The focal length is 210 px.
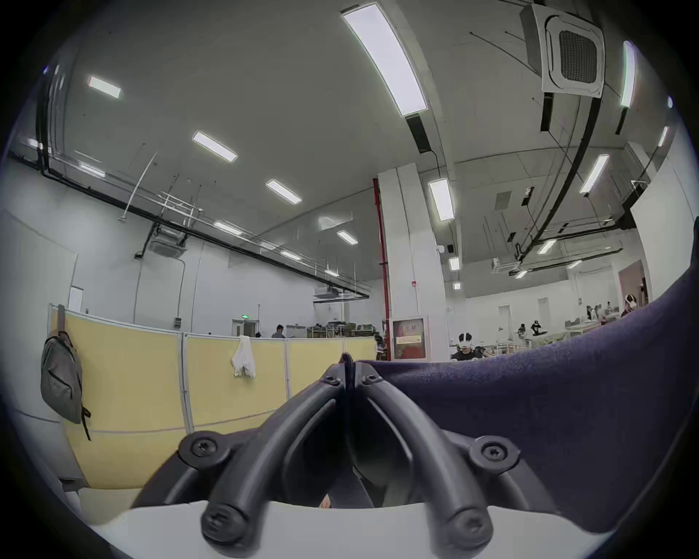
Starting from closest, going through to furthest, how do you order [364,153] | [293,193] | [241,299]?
[364,153], [293,193], [241,299]

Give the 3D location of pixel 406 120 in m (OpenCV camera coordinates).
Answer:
(1.148, -3.188, 3.244)

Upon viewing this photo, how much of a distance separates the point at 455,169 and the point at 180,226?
6775mm

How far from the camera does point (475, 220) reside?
6.582m

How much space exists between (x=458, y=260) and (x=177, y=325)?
980.9cm

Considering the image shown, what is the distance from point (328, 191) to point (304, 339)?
179.33 inches

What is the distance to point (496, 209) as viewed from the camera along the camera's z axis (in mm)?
5862

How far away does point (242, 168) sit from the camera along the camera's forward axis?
4.302 m

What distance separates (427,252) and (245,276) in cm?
765.5

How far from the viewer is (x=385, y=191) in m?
4.617

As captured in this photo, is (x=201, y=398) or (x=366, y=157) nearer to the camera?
(x=201, y=398)

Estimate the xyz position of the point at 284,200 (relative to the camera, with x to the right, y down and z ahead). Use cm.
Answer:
(-194.4, -237.5, 573.2)

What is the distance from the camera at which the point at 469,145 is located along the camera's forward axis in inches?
139.88

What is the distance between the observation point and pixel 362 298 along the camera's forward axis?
943.3cm

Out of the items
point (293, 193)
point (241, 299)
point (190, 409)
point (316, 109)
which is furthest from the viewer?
point (241, 299)

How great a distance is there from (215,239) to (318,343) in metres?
4.219

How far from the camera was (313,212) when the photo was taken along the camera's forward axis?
6383 mm

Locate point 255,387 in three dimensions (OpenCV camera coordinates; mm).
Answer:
(-785, 906, 1472)

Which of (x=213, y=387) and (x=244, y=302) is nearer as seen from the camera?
(x=213, y=387)

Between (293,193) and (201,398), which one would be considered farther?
(293,193)

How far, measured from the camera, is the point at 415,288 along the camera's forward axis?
382.0 centimetres

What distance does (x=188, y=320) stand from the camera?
6.088 m

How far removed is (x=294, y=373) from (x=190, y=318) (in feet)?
22.700
